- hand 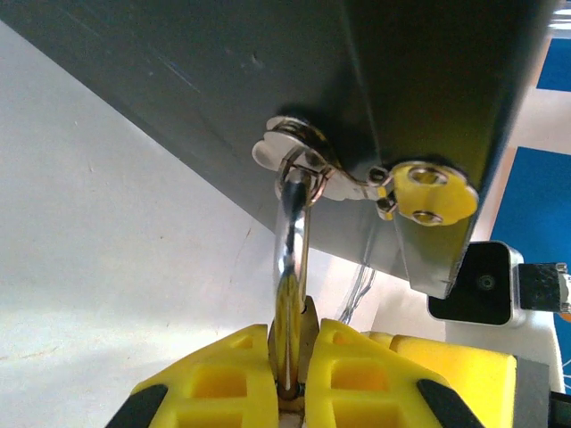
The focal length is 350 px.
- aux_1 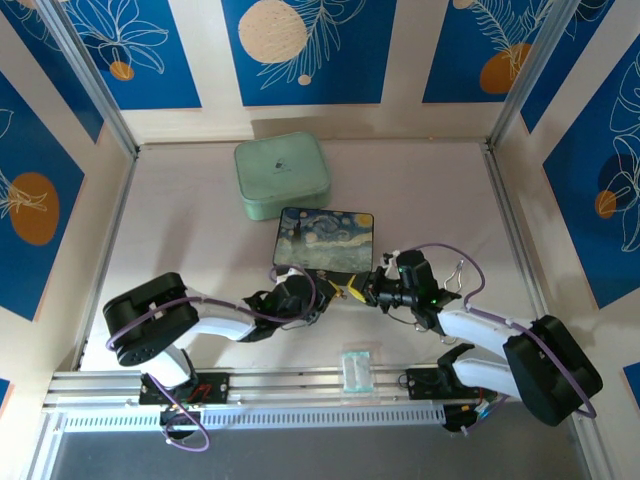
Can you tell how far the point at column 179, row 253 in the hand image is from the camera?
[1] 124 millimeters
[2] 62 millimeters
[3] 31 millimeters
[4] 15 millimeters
[1] 124 millimeters
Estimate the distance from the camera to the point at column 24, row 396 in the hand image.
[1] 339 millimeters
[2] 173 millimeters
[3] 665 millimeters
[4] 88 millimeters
[4] 88 millimeters
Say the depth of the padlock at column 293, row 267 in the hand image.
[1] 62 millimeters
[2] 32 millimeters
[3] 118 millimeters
[1] 62 millimeters
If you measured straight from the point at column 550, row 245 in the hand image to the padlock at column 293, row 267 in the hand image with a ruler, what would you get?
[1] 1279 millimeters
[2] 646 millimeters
[2] 646 millimeters
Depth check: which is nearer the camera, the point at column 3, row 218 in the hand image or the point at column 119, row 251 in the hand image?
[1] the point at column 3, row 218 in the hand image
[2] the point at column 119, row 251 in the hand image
[1] the point at column 3, row 218 in the hand image
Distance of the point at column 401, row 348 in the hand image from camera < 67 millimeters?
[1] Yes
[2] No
[2] No
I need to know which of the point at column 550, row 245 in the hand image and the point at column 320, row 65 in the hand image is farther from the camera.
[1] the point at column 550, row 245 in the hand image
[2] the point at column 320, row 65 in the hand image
[1] the point at column 550, row 245 in the hand image
